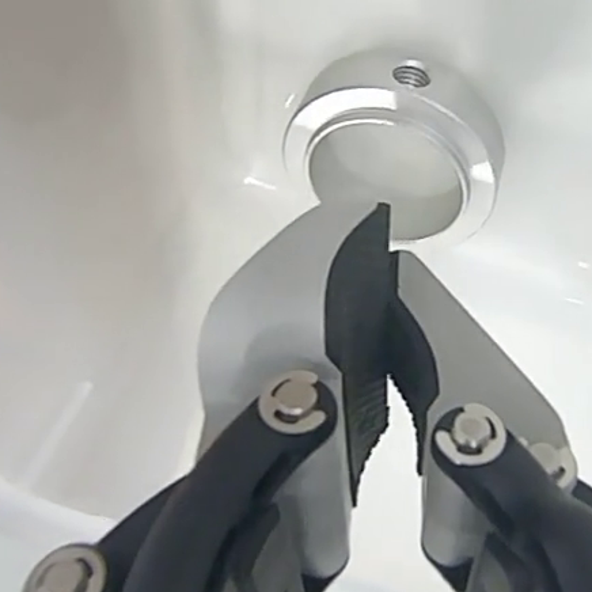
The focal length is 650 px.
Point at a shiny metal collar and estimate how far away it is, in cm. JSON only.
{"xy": [395, 141], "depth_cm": 13.9}
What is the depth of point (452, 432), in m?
0.088
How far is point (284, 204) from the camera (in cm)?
17.8
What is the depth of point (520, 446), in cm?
8.7
